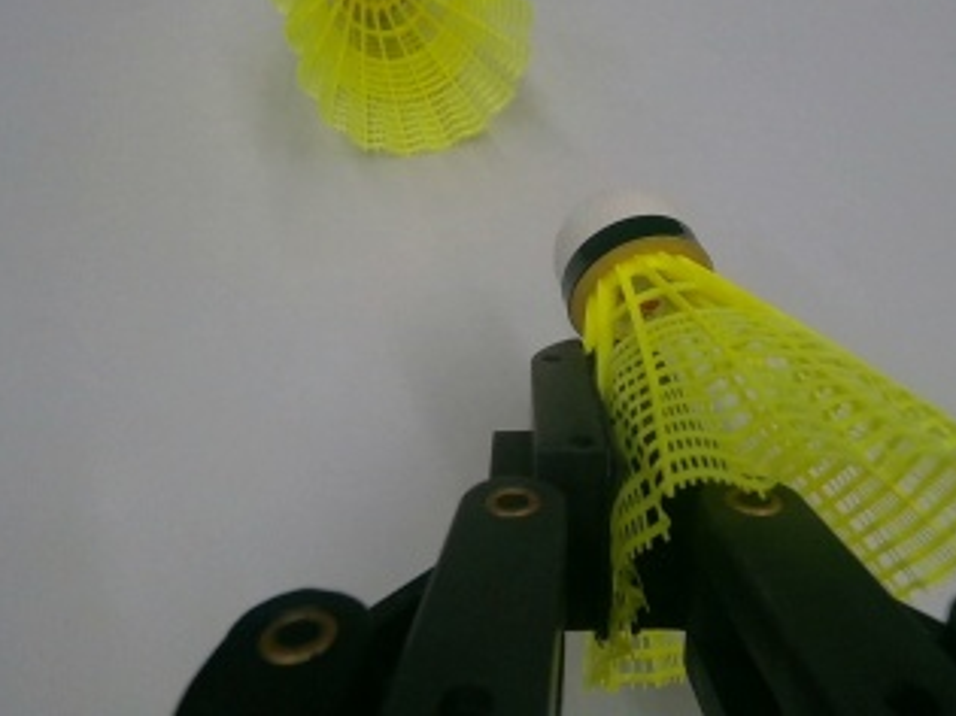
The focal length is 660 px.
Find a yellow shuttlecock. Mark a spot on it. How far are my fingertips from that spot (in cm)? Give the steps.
Where the fingertips would meet: at (590, 402), depth ≈ 11.2 cm
Yellow shuttlecock: at (414, 53), depth ≈ 20.6 cm
Ahead = object depth - fingertip depth = 20.6 - 11.2 = 9.4 cm
Right of the fingertips ≈ -4.8 cm
Down from the fingertips ≈ -10.3 cm
Distance = sqrt(ahead^2 + right^2 + down^2) = sqrt(9.4^2 + (-4.8)^2 + (-10.3)^2) = 14.7 cm
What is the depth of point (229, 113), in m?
0.20
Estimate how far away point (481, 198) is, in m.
0.19
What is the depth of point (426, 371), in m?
0.16
